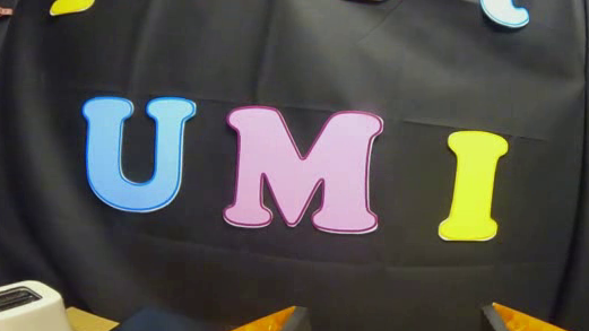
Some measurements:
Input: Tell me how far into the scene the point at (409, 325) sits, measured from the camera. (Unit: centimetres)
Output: 81
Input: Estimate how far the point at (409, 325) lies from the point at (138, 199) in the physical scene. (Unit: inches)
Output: 30
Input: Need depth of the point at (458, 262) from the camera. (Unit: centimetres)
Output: 81
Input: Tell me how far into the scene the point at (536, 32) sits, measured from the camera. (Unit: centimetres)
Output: 80
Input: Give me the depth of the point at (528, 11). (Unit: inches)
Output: 31
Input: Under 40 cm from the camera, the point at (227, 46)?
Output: no
